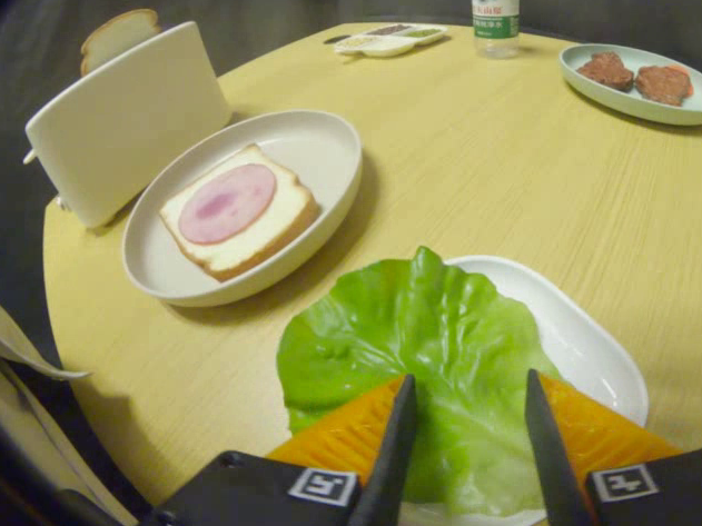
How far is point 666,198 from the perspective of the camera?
18.9cm

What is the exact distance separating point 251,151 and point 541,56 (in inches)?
16.20

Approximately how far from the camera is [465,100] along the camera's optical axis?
335 mm

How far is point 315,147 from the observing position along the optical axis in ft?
1.002

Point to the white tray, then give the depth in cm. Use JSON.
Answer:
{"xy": [586, 345], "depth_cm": 14.7}

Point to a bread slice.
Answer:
[118, 36]

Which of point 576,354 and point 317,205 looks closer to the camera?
point 576,354

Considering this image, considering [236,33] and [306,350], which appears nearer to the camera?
[306,350]

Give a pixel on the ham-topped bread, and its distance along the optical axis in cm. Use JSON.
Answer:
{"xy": [238, 210], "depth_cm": 25.5}

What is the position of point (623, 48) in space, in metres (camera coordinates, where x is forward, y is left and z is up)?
(0.305, -0.334, 0.342)

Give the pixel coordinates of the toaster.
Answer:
[130,119]

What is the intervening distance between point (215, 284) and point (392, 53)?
1.471ft

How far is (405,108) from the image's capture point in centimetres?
35.1

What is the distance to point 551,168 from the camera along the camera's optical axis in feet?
0.793

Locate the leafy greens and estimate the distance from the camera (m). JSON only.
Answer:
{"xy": [414, 350], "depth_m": 0.158}

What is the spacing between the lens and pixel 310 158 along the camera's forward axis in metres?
0.298

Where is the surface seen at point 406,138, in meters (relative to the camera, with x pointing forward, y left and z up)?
(0.312, -0.045, 0.129)

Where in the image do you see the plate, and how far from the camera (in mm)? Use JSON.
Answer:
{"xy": [314, 145], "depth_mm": 308}

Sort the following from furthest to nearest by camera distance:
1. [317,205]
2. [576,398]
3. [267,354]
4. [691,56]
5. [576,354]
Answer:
[691,56] → [317,205] → [267,354] → [576,354] → [576,398]

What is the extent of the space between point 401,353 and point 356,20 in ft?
3.385

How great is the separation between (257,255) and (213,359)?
0.083 m

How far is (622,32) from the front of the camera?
391 mm

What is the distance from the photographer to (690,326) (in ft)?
0.446
